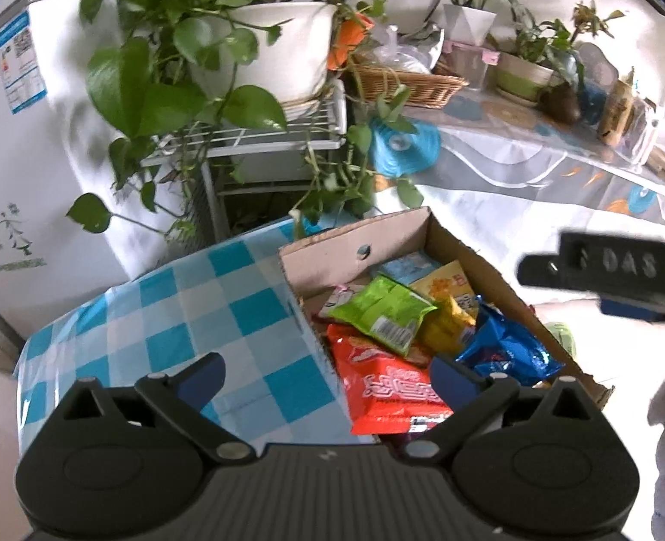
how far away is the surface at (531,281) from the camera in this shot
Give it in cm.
Around 16 cm
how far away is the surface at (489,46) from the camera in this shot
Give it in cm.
Around 49 cm
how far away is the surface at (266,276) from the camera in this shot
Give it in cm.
Around 40 cm
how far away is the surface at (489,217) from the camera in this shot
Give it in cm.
Around 50 cm
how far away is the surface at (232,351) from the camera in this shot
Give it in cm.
Around 32 cm
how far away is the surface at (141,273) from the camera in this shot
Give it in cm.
Around 41 cm
